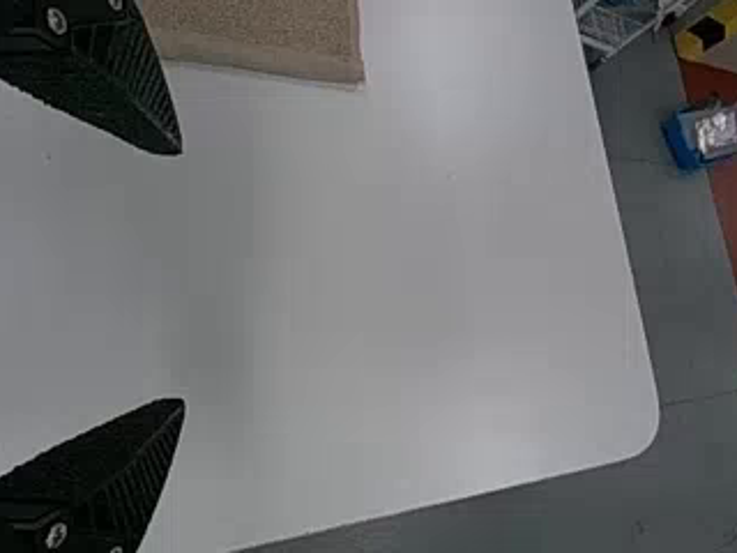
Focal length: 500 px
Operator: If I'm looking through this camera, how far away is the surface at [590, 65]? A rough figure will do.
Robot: about 173 cm
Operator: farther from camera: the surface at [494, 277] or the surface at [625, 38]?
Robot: the surface at [625, 38]
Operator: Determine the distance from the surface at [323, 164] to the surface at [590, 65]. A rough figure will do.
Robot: about 178 cm
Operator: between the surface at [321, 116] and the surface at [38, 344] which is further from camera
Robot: the surface at [321, 116]
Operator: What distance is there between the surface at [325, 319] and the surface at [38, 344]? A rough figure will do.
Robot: about 13 cm
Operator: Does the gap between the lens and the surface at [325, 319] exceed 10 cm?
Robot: yes
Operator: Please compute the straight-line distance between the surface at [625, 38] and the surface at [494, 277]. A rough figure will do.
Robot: about 169 cm
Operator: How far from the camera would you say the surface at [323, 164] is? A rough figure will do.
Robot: about 30 cm
